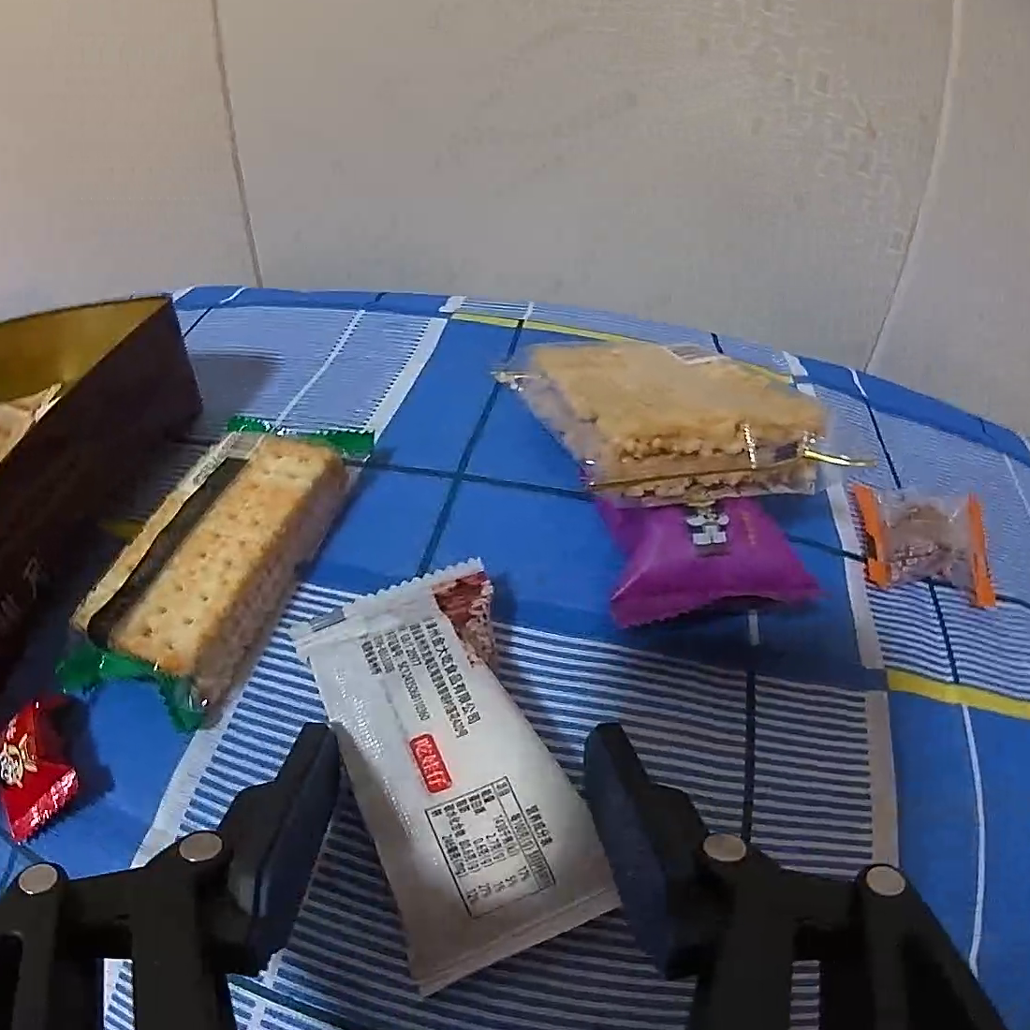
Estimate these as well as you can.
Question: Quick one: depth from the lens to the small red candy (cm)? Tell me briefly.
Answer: 11.0cm from the camera.

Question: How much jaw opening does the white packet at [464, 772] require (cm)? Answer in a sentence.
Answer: I'd estimate 4.0cm.

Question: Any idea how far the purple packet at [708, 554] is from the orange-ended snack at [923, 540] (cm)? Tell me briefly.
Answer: Best guess: 9.3cm.

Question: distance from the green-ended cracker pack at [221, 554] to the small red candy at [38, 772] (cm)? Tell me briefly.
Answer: roughly 7.7cm

